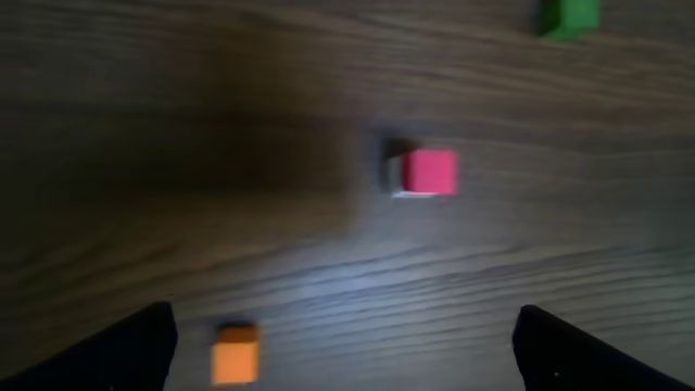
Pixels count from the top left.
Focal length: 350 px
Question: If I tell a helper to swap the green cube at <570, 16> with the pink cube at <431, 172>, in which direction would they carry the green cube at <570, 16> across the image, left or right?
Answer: left

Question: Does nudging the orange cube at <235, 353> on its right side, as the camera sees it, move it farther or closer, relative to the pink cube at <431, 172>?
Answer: farther

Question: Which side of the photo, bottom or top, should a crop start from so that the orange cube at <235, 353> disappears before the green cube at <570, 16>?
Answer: bottom

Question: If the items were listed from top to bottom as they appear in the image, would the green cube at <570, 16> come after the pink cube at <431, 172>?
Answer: no

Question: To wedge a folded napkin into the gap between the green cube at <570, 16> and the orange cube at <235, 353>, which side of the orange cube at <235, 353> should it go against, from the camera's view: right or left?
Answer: right

